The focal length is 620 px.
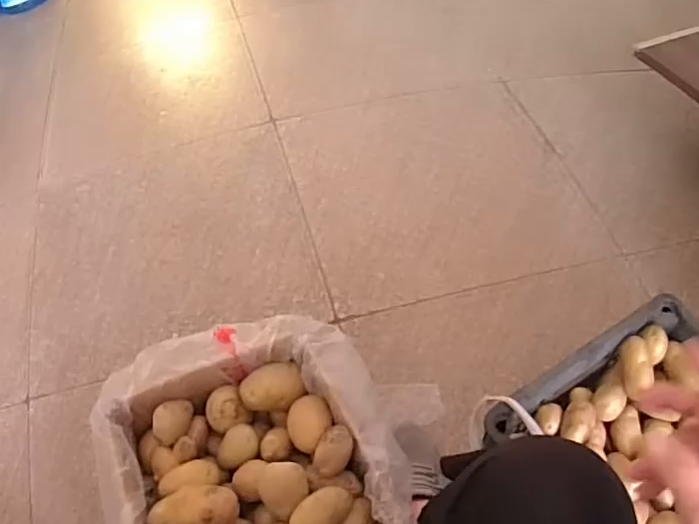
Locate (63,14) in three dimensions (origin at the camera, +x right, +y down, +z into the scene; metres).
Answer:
(-1.024, -0.982, 2.001)

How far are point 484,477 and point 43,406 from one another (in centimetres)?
84.4

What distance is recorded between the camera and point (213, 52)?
168.6cm

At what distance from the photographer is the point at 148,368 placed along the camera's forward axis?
0.818 meters

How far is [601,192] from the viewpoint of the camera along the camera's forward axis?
1.266 meters

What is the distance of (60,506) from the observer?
0.875 metres

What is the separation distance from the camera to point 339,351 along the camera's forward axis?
83.6cm

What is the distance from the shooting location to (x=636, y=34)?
1631mm

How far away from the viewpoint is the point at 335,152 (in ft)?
4.459

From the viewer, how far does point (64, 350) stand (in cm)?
106.6

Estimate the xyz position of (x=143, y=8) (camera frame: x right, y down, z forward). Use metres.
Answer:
(-0.670, -0.905, 1.913)

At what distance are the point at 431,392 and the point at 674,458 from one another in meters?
0.699

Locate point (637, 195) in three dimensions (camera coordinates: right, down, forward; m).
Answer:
(0.638, -0.169, 1.255)

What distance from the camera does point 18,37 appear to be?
1910 mm
